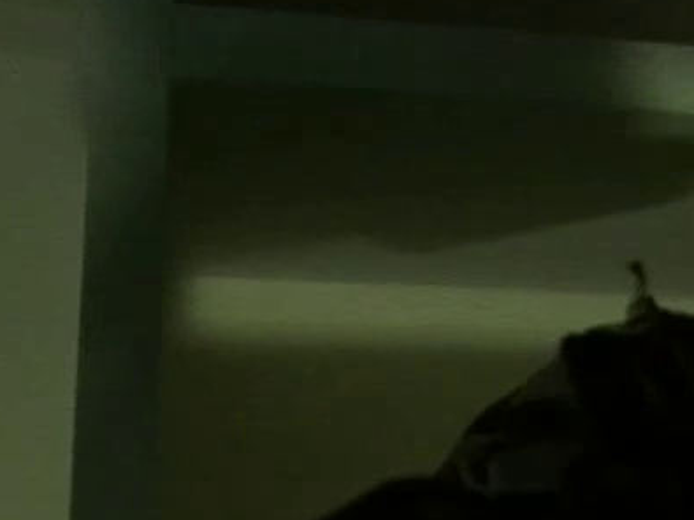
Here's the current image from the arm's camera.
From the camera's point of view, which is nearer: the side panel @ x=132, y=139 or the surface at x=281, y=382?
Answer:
side panel @ x=132, y=139
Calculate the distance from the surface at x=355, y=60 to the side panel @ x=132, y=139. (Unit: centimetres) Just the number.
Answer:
4.0
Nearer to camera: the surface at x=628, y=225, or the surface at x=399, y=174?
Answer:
surface at x=399, y=174
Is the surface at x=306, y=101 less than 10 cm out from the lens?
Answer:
no
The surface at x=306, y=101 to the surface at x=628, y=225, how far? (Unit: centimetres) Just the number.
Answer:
17.3
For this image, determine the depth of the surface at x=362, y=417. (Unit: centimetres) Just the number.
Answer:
59.7
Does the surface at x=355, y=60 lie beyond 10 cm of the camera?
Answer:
yes
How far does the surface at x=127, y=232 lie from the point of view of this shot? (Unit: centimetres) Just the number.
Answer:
21.5
